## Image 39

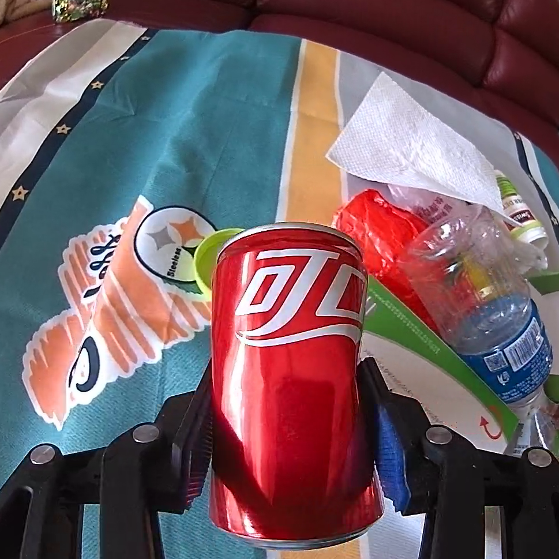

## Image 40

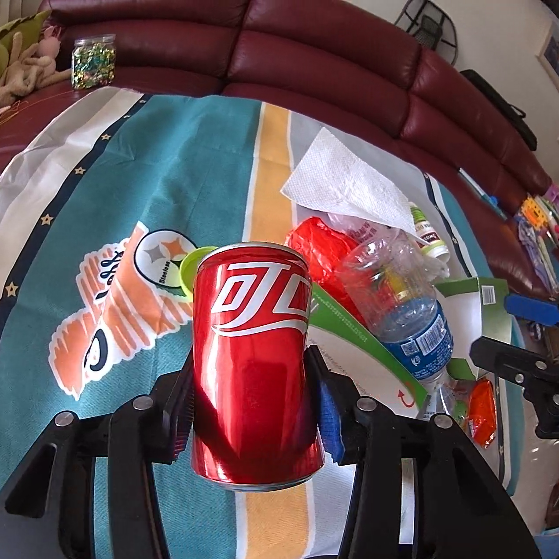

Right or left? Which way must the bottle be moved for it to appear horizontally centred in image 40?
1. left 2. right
1
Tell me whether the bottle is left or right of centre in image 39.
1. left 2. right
2
